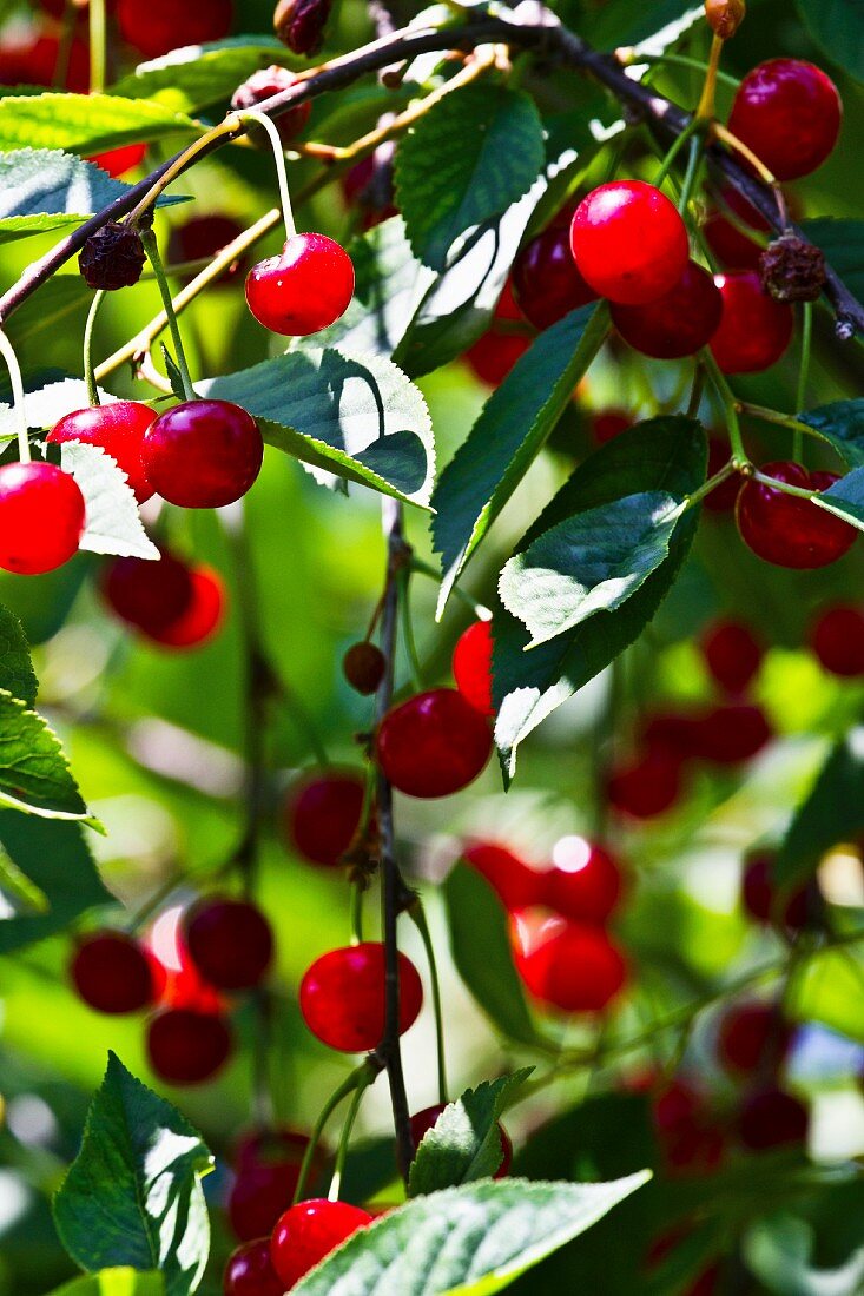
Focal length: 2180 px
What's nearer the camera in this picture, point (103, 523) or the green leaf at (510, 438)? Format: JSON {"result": "point (103, 523)"}
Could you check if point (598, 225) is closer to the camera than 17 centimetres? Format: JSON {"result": false}
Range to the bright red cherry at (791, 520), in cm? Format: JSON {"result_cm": 30.6}
